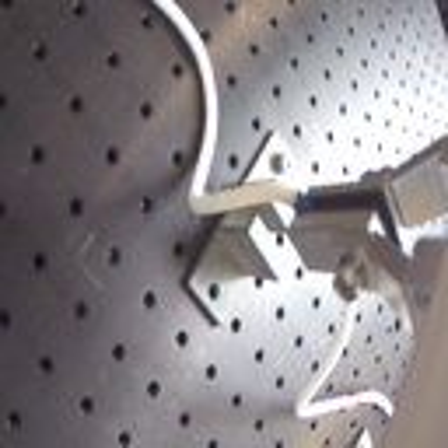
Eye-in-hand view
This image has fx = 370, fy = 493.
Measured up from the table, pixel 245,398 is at 0.0 centimeters.
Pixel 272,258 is 2.9 centimeters above the table.
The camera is 16.2 centimeters above the table.
